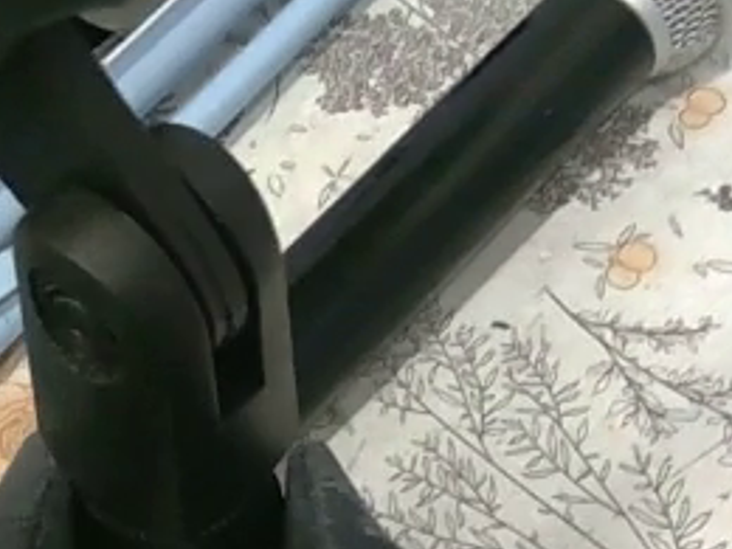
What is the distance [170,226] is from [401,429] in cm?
21.0

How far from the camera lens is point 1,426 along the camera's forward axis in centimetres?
32.7

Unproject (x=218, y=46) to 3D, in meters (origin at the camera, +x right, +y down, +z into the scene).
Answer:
(-0.049, -0.073, 0.393)

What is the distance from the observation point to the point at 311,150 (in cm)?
37.6

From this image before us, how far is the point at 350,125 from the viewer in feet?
1.25

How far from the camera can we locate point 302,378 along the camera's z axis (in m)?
0.30

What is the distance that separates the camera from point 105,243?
10.2 centimetres

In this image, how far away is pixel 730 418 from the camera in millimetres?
301

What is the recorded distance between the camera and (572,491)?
29.4 centimetres

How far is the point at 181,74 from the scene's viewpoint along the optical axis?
37.3 centimetres

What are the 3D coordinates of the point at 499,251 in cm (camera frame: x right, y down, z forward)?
(3.5, -0.6, 34.2)

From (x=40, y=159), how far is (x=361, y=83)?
29.5 centimetres

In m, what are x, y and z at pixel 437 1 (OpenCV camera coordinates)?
(0.022, -0.090, 0.411)

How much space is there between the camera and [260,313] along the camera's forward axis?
0.11m
